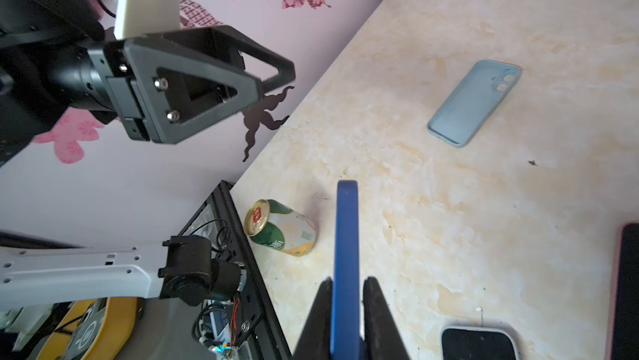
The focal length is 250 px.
Assuming x increases rightward, does the pale blue phone case at (472, 102) have a larger x-coordinate than the image's centre pixel? -> yes
If this photo were cut into a left photo and a right photo, which one, right or left, would the whitish case at (482, 355) mostly fit into? -> right
If the camera pans steadily, which direction, right or left, keeps the whitish case at (482, 355) in view the longest? -> right
Moving the pale blue phone case at (472, 102) away from the photo's centre by pulling: which side is the puller on, left or right? -> right
